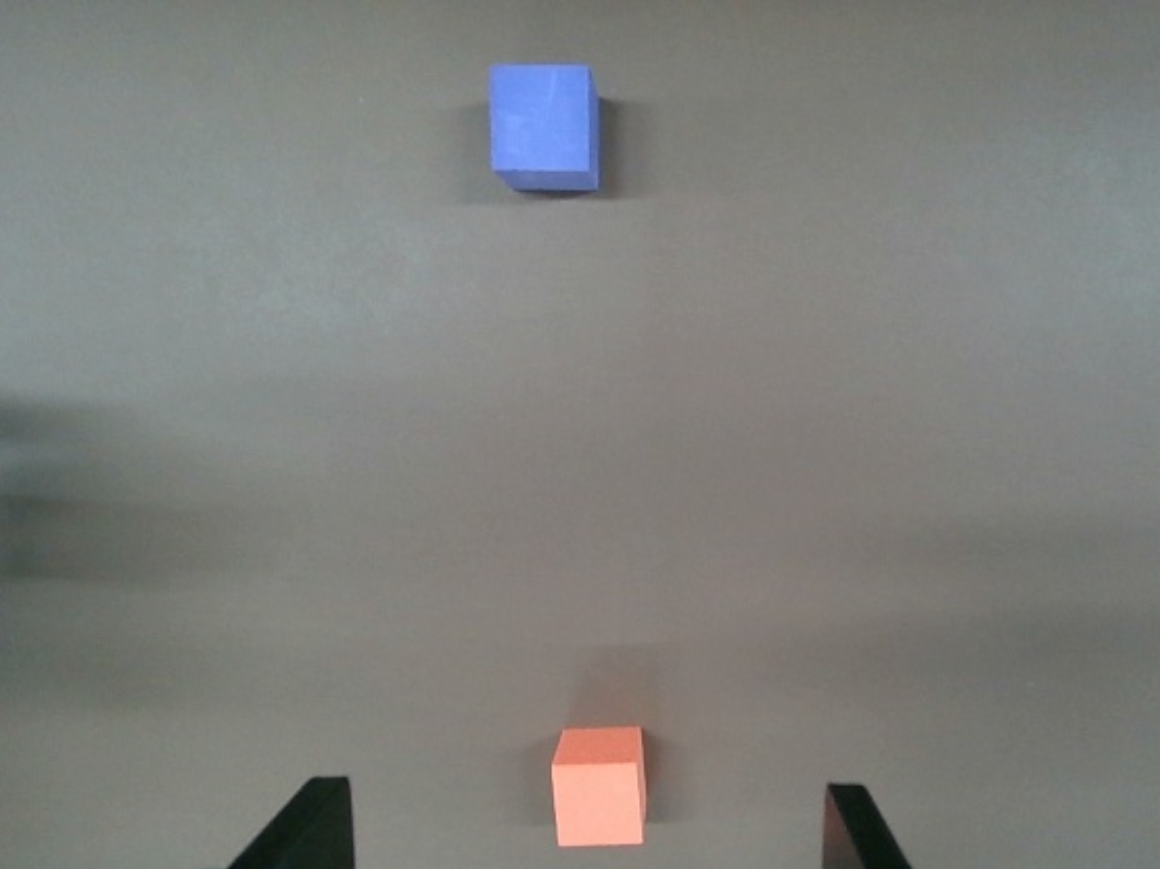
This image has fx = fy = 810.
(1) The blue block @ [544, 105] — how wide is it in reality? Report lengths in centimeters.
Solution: about 6.5cm
